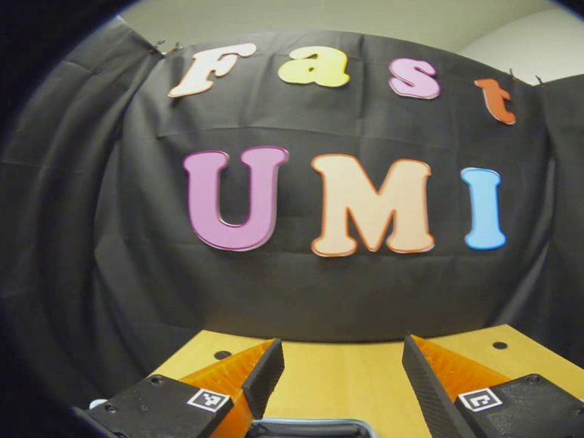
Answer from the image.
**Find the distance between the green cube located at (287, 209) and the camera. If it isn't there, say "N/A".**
N/A

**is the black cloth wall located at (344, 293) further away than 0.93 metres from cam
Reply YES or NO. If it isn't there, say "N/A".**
NO

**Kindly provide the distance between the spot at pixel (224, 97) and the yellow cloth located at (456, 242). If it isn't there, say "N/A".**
N/A

